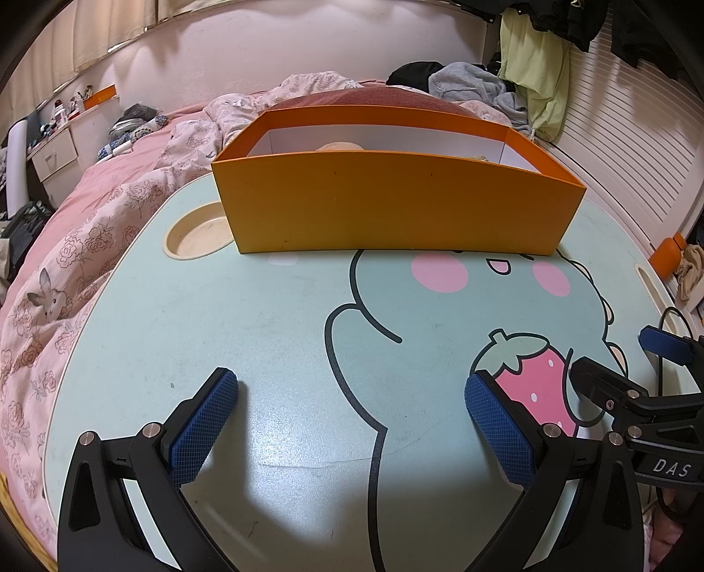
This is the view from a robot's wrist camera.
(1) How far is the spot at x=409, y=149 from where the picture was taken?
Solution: 22.4 cm
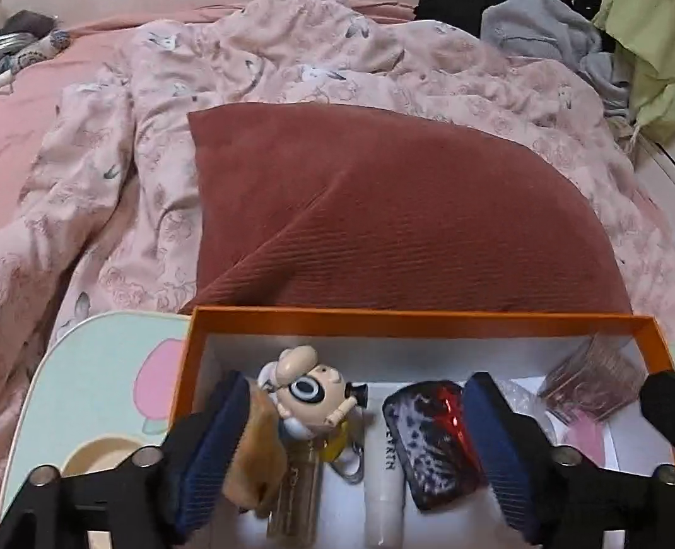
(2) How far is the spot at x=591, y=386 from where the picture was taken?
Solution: 15.8 cm
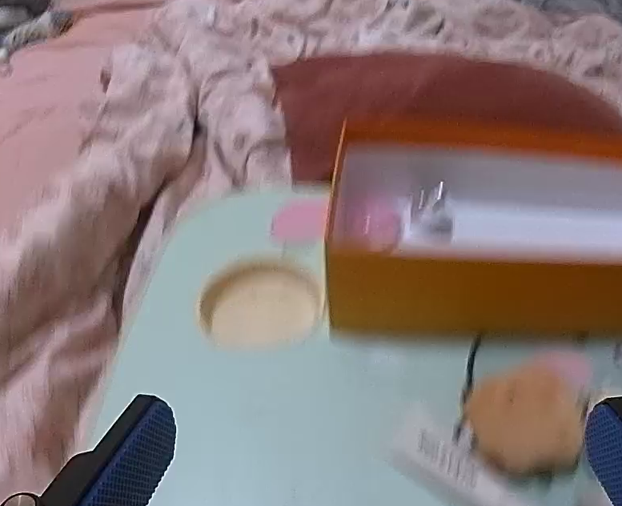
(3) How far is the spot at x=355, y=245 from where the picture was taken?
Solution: 22.2 cm
